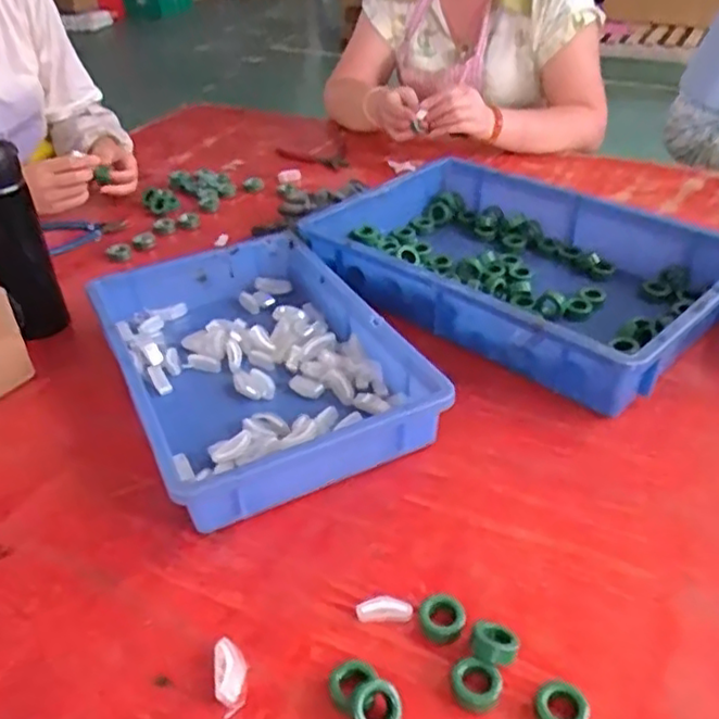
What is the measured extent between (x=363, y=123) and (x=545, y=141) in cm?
42.6

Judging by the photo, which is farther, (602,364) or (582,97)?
(582,97)

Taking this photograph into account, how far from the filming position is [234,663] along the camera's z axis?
45.3cm

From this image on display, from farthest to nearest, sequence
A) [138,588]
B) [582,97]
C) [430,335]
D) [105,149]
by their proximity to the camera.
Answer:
1. [582,97]
2. [105,149]
3. [430,335]
4. [138,588]

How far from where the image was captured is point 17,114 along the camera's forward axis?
3.751 ft

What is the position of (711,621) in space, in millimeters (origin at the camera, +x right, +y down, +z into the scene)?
(235, 175, 471)

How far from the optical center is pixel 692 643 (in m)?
0.461

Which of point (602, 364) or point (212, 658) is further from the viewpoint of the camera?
point (602, 364)

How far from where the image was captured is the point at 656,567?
0.506 m

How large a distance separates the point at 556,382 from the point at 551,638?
254mm

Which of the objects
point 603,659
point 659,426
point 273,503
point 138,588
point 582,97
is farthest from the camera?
point 582,97

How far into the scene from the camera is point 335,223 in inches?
34.78

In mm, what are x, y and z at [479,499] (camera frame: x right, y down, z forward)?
(97, 112, 569)

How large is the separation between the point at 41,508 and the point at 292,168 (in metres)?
0.772

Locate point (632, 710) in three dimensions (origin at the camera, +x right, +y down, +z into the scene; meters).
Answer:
(0.165, 0.213, 0.428)

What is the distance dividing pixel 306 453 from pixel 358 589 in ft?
0.357

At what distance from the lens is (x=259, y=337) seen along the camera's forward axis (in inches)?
29.10

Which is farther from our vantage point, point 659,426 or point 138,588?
point 659,426

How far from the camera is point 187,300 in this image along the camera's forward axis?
2.739ft

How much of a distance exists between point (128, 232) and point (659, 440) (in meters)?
0.742

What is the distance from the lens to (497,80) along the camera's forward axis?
4.232ft

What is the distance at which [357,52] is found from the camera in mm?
1337

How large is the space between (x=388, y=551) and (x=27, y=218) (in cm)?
52.1
